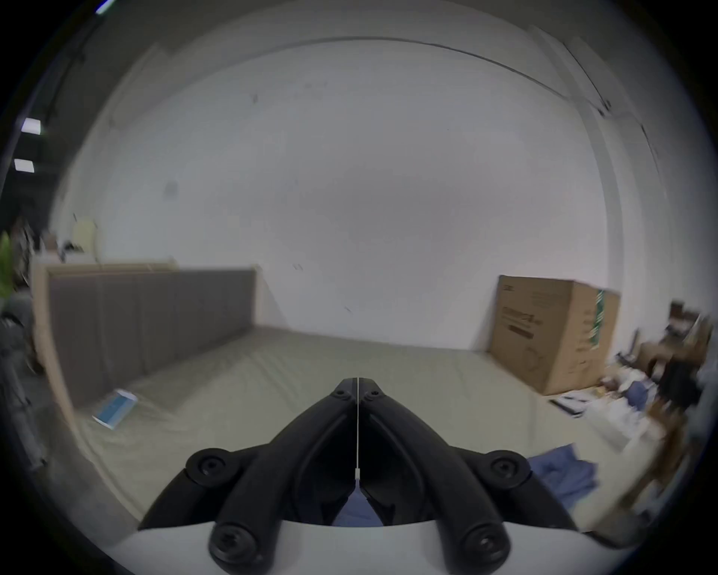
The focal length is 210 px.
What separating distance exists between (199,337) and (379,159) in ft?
4.395

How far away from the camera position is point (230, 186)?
1214 mm

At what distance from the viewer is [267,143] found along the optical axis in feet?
3.876

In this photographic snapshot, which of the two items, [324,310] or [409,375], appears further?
[324,310]

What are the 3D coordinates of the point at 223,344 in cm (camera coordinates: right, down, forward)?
(-63.2, 26.3, 83.6)

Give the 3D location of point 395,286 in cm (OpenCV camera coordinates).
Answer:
(20.6, -0.8, 120.2)

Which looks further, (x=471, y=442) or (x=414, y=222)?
(x=414, y=222)

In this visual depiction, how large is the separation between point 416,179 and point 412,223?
0.279 meters

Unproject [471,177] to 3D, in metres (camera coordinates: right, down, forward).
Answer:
(0.712, -0.703, 1.110)

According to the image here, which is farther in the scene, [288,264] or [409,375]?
[288,264]

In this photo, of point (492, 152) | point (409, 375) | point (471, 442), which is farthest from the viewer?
point (492, 152)

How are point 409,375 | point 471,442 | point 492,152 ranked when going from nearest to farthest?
1. point 471,442
2. point 409,375
3. point 492,152

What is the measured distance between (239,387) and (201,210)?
1380mm

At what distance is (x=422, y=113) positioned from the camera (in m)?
1.093

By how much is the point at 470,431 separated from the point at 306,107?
1.983 metres

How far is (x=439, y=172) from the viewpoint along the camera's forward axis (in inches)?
44.27

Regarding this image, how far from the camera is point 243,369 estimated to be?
26.34 inches

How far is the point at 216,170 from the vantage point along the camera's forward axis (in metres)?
1.212

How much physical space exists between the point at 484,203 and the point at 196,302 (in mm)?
1616

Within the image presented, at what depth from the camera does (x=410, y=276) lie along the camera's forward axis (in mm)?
1192

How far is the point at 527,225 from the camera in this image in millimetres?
1103

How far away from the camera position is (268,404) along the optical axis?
1.666 feet

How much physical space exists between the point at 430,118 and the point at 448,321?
1.360 meters
